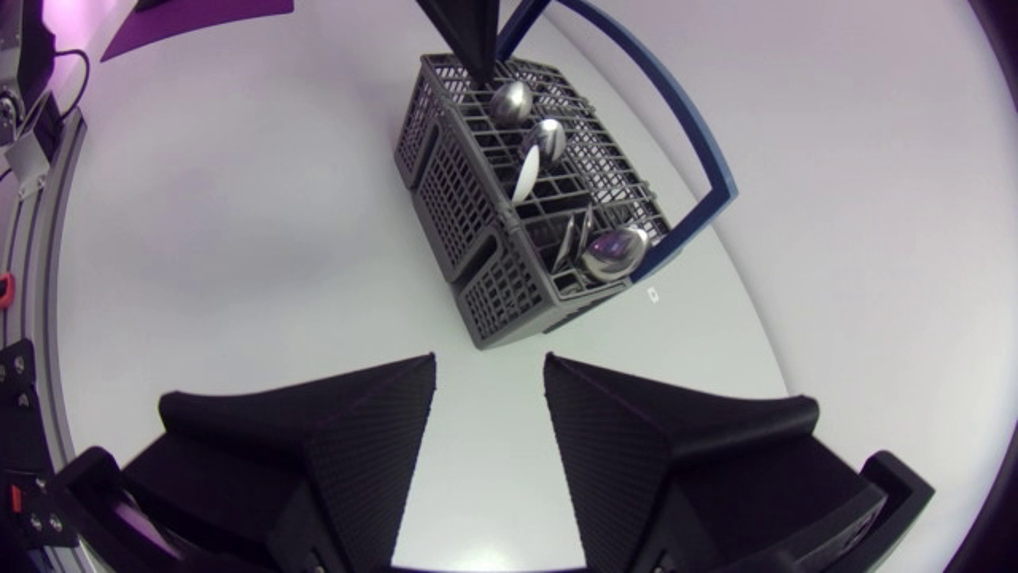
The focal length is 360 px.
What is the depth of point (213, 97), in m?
0.276
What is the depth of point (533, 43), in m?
0.593
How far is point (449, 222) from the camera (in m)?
0.270
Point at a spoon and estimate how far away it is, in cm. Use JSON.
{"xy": [613, 255], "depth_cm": 19.0}
